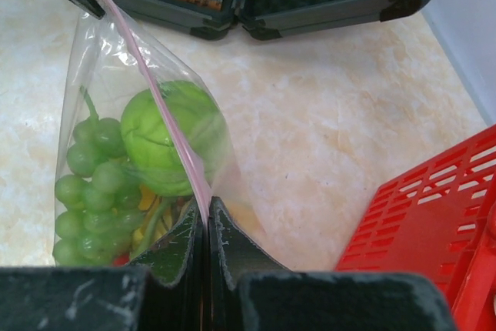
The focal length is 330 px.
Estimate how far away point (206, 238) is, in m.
0.108
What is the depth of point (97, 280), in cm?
3.3
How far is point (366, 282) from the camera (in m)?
0.033
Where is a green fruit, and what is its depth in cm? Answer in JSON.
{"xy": [71, 185], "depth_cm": 19.5}
